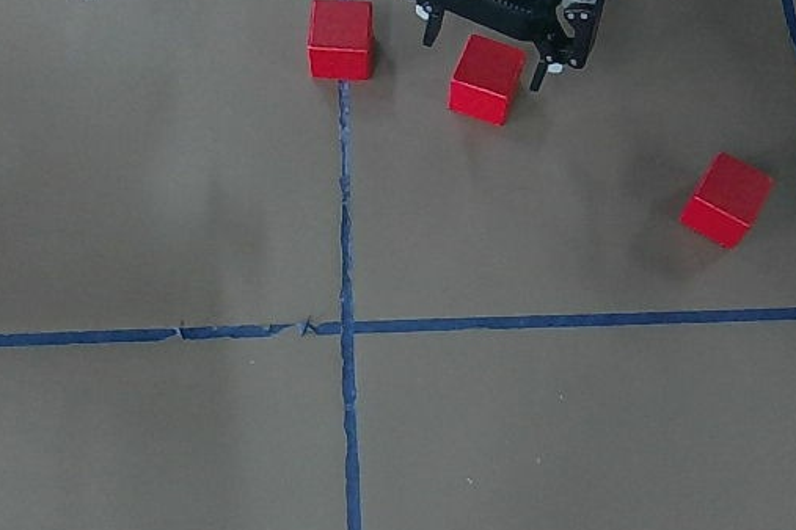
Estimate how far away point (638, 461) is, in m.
0.806
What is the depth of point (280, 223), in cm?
87.0
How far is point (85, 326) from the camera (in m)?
0.825
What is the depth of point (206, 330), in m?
0.832
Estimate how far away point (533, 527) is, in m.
0.780
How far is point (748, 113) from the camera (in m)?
0.926
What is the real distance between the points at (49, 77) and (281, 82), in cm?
19.6
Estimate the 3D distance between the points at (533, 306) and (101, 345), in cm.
33.2
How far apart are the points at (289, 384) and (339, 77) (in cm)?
26.5
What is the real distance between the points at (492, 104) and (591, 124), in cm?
9.3
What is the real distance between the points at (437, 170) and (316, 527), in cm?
29.8
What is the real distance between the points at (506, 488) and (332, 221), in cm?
24.8
